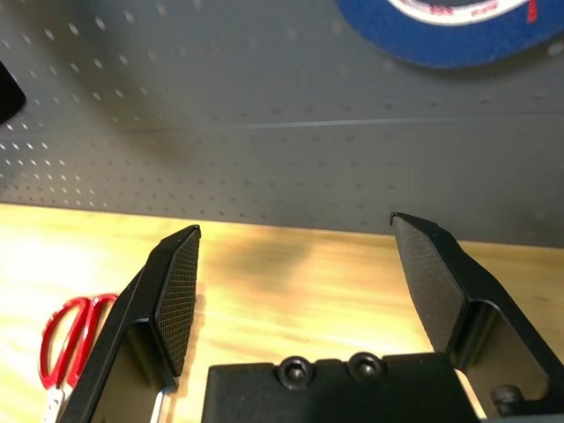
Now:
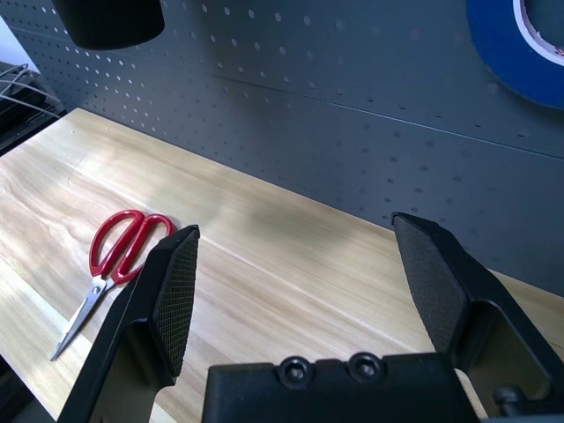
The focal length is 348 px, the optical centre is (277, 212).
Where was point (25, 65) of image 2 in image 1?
out of view
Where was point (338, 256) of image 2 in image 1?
[305, 277]
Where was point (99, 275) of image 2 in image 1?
[53, 385]
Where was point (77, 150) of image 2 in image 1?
[2, 250]
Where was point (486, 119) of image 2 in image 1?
[396, 97]
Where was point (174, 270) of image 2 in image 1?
on the gripper
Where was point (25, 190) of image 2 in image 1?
out of view
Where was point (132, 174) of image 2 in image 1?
[68, 258]
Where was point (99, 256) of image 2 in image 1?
[49, 363]
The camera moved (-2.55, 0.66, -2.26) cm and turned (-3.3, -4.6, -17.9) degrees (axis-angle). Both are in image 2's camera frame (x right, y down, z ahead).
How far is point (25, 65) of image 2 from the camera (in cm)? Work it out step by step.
Match in image 1: out of view, so can't triangulate
Depth by eye ≈ 73.9 cm
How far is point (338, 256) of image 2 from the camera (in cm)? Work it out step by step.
Match in image 1: (305, 277)
Lens distortion: small
With the camera's turn undone = (305, 277) rotated by (3.3, 4.6, 17.9) degrees = (314, 267)
Disparity in x = 314 - 338 = -24 px
Pixels from centre = 314 - 277 = 37 px
Depth = (focal length · move right - pixels from centre · move ahead) / disparity = (348 · (-2.55) - 37 · (-2.26)) / (-24) = (-887.4 - (-83.62)) / (-24) = -803.78 / (-24) = 33.5 cm
